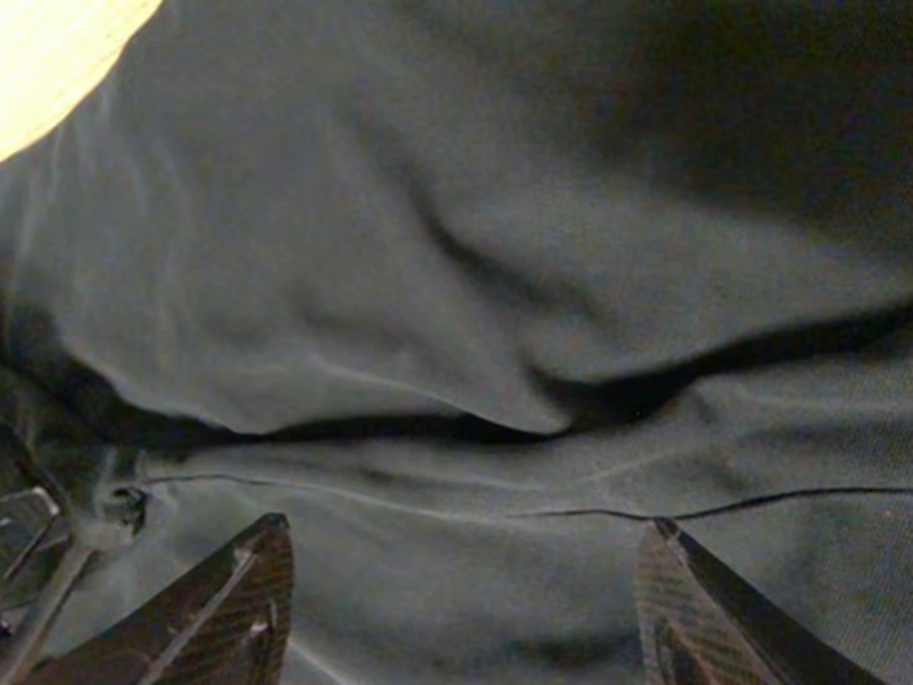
how far to strafe and how far to raise or lower to aim at the dark fabric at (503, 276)
Answer: 1.1 centimeters to the right, then 1.1 centimeters up.
